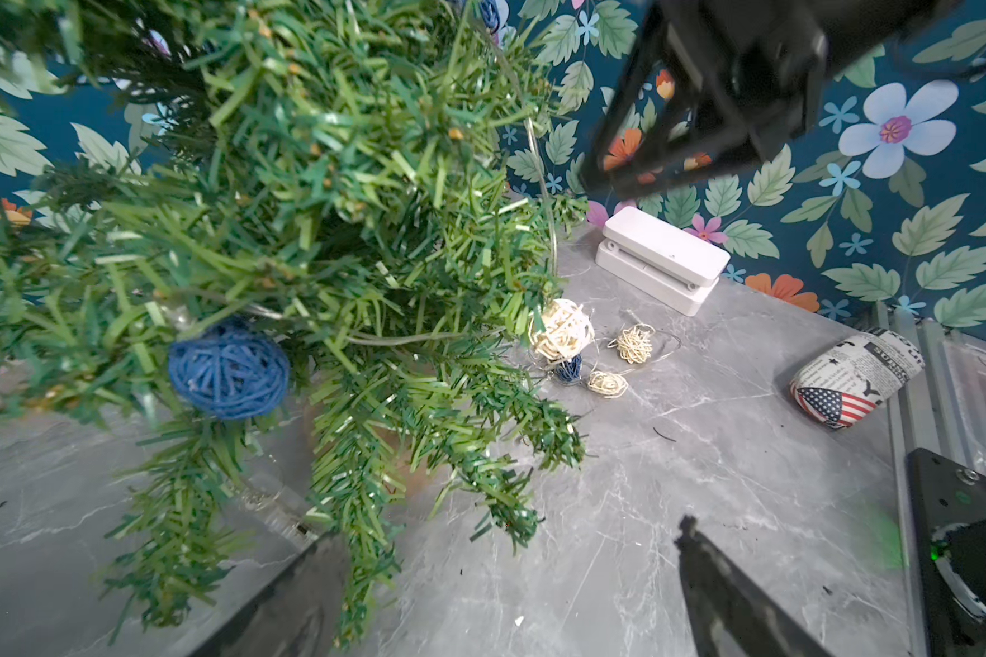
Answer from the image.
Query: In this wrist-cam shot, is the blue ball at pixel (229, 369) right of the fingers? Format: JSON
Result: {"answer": false}
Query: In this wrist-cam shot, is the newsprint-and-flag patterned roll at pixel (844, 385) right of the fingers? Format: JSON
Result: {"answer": true}
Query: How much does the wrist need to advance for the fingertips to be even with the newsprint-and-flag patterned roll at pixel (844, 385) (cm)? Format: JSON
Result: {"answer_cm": 23.3}
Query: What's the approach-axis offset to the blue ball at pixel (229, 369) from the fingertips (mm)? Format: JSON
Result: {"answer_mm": 30}
